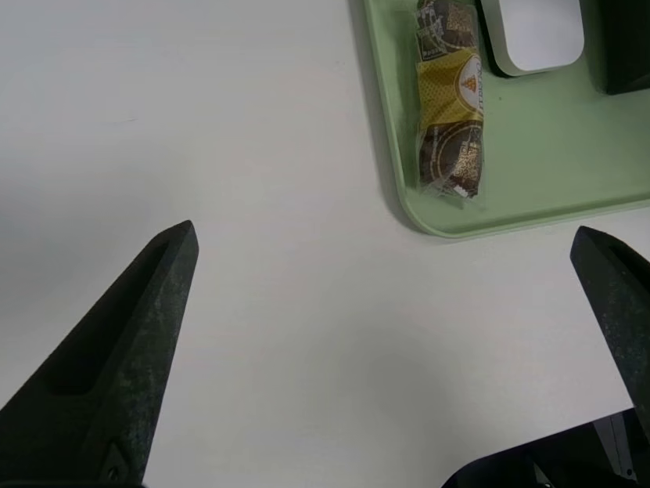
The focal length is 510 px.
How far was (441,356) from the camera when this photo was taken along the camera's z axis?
312 millimetres

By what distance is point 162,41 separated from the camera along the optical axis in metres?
0.284

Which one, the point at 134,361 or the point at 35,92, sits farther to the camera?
the point at 35,92

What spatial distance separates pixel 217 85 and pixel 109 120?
0.200ft

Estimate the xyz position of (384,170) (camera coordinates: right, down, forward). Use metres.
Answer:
(0.037, -0.045, 0.311)

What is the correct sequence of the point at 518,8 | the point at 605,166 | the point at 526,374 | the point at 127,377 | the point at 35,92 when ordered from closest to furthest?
the point at 127,377 → the point at 35,92 → the point at 518,8 → the point at 526,374 → the point at 605,166

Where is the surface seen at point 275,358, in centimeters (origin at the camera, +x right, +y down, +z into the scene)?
(-2.8, 6.5, 28.7)

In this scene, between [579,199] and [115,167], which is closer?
[115,167]

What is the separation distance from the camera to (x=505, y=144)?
1.088 ft

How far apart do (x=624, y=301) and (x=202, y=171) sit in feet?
0.754

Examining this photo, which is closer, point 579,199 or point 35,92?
point 35,92

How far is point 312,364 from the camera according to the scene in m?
0.292

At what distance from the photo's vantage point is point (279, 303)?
0.951ft

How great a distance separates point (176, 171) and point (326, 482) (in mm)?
196

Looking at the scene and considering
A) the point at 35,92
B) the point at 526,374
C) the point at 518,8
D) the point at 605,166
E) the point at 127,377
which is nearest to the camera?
the point at 127,377

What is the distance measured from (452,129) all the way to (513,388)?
172 millimetres

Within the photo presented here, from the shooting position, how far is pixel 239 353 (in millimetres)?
283

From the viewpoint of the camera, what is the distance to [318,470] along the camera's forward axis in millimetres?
289

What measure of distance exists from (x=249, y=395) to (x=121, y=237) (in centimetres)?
11.0

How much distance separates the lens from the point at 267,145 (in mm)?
294

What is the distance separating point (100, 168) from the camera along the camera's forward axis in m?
0.271

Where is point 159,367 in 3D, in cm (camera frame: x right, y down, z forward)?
(-3.3, 2.5, 10.1)
